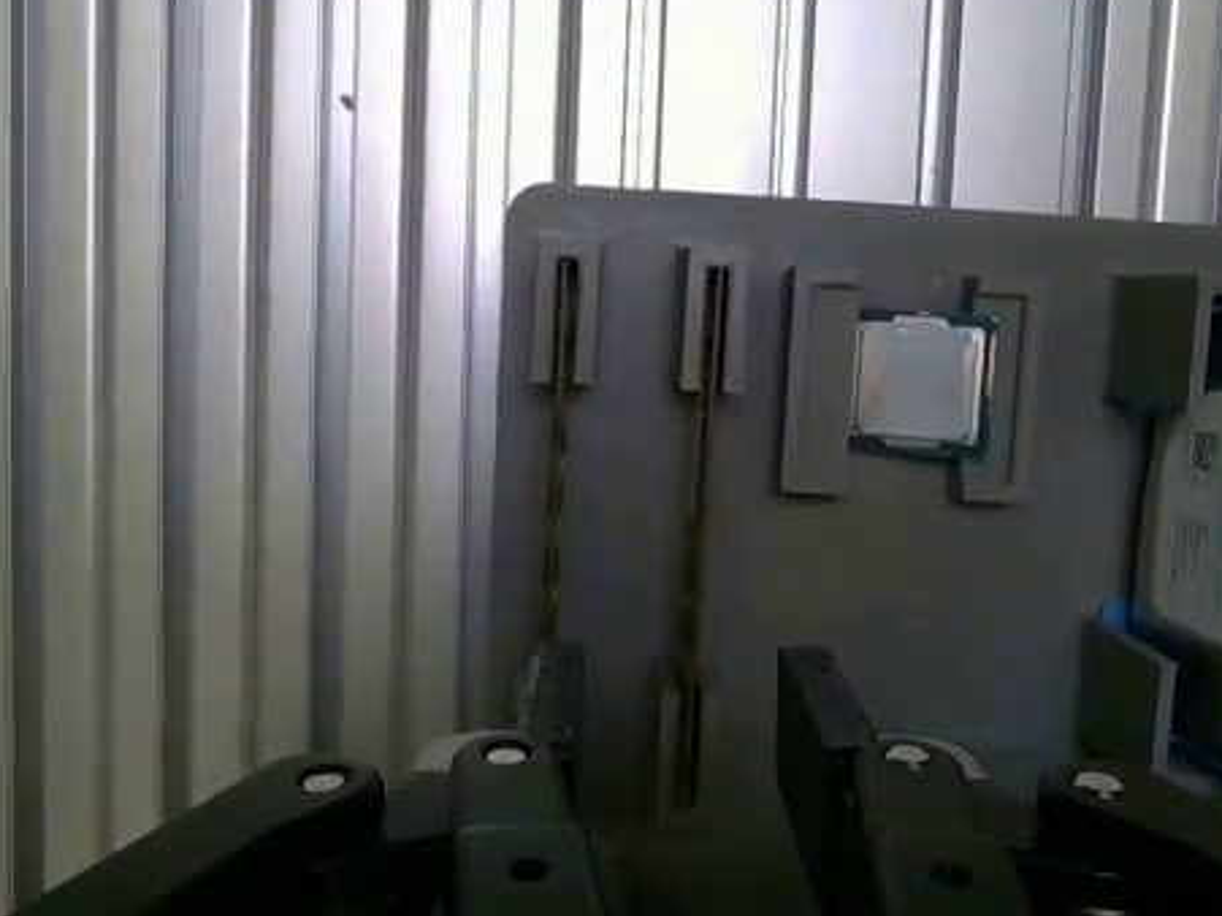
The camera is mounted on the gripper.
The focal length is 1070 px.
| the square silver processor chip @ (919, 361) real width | 1.2 inches |
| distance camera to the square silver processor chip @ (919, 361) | 10.7 inches |
